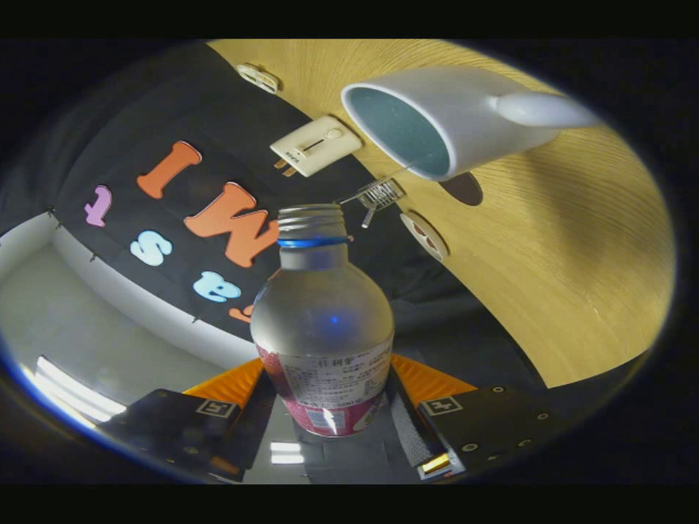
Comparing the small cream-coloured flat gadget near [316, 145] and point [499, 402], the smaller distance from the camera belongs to point [499, 402].
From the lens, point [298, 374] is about 8.9cm away.
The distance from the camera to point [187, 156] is 59.9cm.
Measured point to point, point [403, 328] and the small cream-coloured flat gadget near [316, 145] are 109.0cm apart.
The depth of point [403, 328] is 120.7cm.
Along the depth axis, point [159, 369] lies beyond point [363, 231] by 22.4cm.
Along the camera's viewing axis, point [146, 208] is 64.5cm out.
